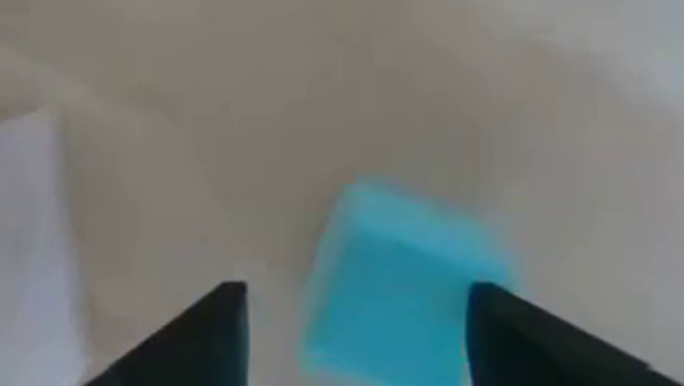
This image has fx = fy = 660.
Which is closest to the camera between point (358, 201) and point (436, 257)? Should be point (436, 257).
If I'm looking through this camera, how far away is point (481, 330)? It's about 9.9 cm away.
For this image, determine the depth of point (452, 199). 14.2 cm or so.
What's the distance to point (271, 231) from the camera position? It's 14.4 cm away.
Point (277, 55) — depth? The camera is 13.3 cm from point (277, 55).
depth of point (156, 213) 14.2 cm.
